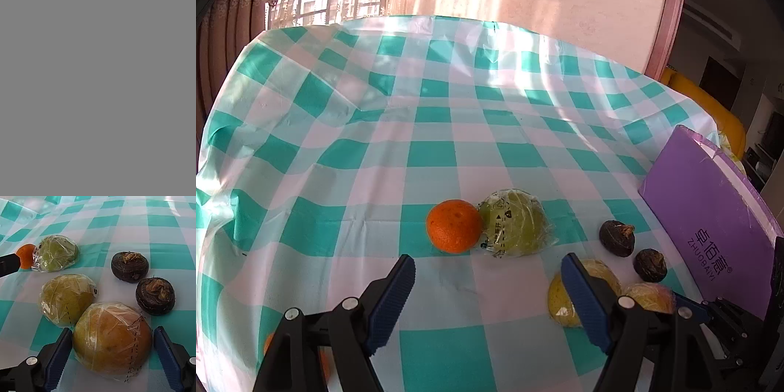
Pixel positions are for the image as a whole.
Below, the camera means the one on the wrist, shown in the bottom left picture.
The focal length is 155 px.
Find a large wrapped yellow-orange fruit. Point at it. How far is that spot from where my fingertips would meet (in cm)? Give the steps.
Where the fingertips would meet: at (114, 335), depth ~ 12.9 cm
Large wrapped yellow-orange fruit: at (111, 339), depth ~ 9.8 cm
Ahead = object depth - fingertip depth = 9.8 - 12.9 = -3.1 cm
Right of the fingertips ~ -0.2 cm
Down from the fingertips ~ -0.6 cm
Straight-line distance = sqrt(ahead**2 + right**2 + down**2) = sqrt((-3.1)**2 + (-0.2)**2 + (-0.6)**2) = 3.2 cm
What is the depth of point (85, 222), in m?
0.298
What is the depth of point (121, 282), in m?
0.170
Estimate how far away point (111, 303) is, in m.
0.118
